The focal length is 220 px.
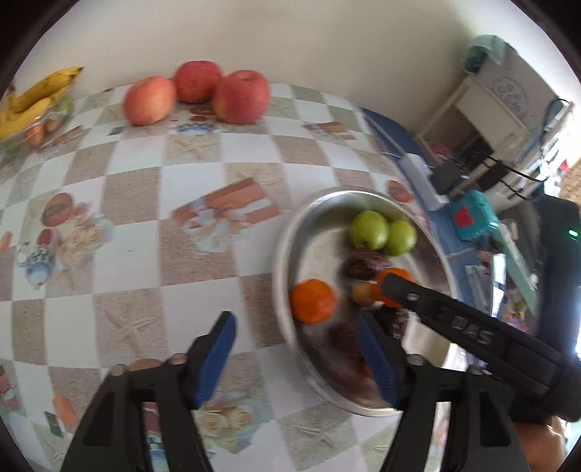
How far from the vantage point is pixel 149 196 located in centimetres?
17.2

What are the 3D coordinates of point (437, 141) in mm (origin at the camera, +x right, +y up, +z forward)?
(447, 357, 523)

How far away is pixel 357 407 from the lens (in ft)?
0.44

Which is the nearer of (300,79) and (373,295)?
(373,295)

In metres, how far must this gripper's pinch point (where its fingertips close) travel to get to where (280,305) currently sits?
0.02

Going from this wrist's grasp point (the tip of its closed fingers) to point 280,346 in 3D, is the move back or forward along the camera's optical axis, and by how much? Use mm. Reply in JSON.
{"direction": "forward", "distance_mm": 37}

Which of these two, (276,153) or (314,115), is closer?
(276,153)

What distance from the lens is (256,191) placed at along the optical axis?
0.694 feet

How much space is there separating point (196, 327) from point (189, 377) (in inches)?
3.72

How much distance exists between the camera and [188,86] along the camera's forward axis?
213mm

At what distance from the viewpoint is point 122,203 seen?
160 mm

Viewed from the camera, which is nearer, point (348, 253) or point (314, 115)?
point (348, 253)

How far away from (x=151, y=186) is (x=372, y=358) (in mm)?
222

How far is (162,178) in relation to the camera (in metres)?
0.18

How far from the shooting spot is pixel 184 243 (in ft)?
0.57

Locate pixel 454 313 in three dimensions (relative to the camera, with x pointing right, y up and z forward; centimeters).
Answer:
(7.5, -2.7, 8.2)

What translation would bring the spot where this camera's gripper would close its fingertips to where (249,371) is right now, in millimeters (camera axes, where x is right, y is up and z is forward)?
(-34, -54, 21)

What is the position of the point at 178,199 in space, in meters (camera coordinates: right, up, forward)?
(-0.107, 0.052, 0.182)

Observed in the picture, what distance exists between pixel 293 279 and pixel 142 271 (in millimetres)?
128

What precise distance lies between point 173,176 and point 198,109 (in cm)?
14.7

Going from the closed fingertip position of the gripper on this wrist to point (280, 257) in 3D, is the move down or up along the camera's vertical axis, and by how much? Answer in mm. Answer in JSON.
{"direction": "up", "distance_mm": 33}

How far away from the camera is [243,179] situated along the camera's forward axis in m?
0.21

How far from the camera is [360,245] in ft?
0.72

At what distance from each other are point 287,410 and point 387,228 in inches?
7.90

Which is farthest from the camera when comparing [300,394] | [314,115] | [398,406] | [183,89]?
[314,115]

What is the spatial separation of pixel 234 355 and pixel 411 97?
641mm

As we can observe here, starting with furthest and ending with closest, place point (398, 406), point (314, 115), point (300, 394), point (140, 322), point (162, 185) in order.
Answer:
point (314, 115), point (162, 185), point (300, 394), point (140, 322), point (398, 406)
